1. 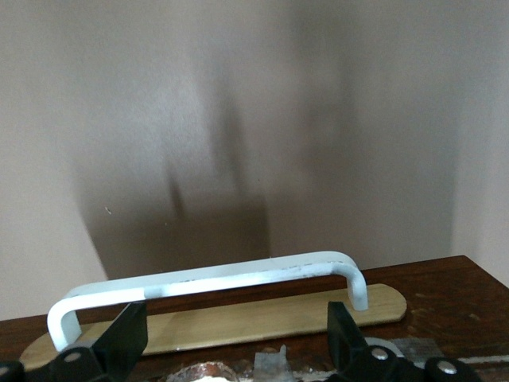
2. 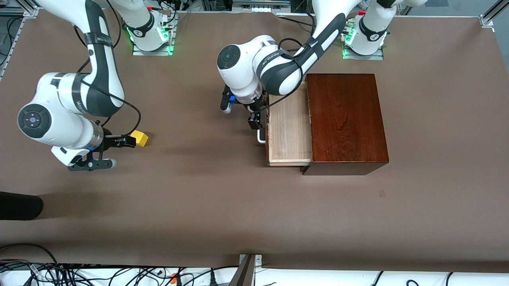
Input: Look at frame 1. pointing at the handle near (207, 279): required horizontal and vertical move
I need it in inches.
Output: 0.6 inches left; 0.8 inches up
